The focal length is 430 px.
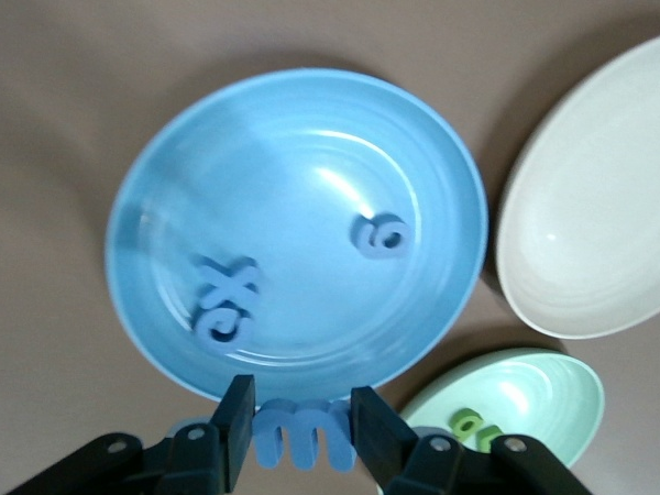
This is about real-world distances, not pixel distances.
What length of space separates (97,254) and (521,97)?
0.791 ft

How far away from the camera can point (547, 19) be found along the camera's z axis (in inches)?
8.50

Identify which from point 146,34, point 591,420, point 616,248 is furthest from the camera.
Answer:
point 591,420

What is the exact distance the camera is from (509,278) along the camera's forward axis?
26.9cm

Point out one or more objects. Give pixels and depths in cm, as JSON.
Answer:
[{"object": "blue letter", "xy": [304, 431], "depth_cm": 14.4}]

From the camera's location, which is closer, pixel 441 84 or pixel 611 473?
pixel 441 84

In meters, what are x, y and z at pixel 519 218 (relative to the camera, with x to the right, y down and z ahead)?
(0.117, -0.018, 0.261)

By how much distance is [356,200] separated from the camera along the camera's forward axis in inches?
9.18

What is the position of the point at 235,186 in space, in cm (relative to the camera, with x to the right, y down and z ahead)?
(-4.7, -3.0, 21.3)

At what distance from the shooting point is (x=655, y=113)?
253 millimetres

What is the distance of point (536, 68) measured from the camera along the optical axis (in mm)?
227

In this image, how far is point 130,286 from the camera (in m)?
0.206

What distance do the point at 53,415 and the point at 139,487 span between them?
197 millimetres

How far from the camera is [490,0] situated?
0.206 m

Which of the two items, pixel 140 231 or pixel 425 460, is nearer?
pixel 425 460

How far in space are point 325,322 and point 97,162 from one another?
5.95 inches

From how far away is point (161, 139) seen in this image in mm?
174

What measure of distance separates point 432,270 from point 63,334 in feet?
0.703
